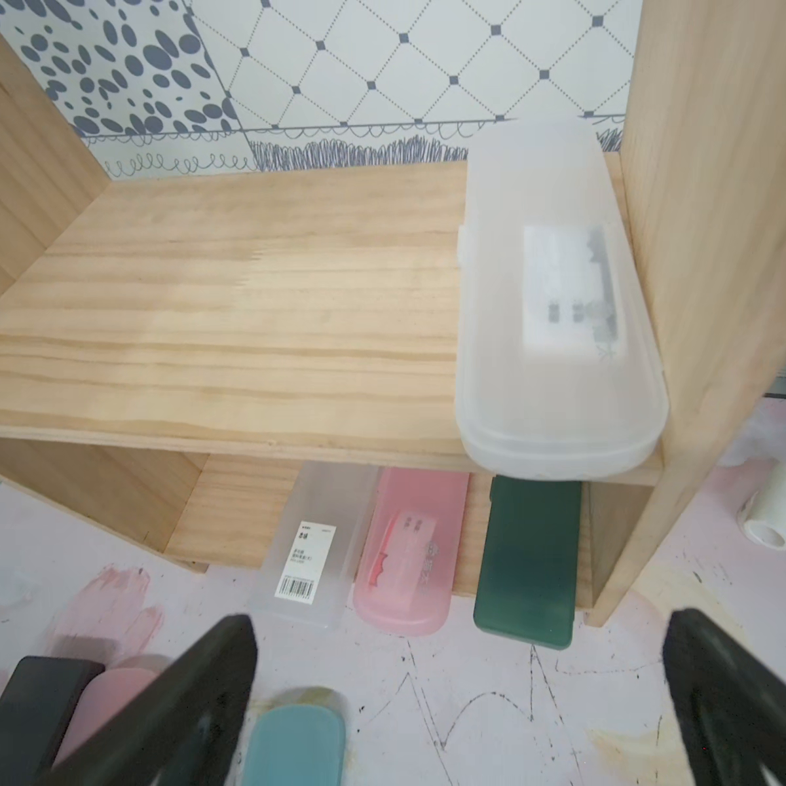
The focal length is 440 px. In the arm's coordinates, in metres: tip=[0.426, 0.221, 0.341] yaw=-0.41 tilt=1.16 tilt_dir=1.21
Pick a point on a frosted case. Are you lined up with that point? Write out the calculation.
Frosted case: pixel (553, 327)
Going straight down, the gripper lands at: (506, 737)
Gap right in the image ≈ 0.036 m
Gap up in the image ≈ 0.103 m
Image right, in the arm's axes = (cos(yaw), sin(yaw)) = (cos(-0.41), sin(-0.41)) = (0.917, -0.399)
Image up, in the arm's axes = (-sin(yaw), cos(yaw)) = (0.399, 0.917)
Move = gap right × image right + gap up × image up = 0.036 × (0.917, -0.399) + 0.103 × (0.399, 0.917) = (0.074, 0.080) m
Goal = tip + move = (0.426, 0.221) + (0.074, 0.080) = (0.500, 0.301) m
Distance to move = √(0.074² + 0.080²) = 0.109 m
Lined up (within 0.02 m)? 0.109 ≥ 0.02, so no
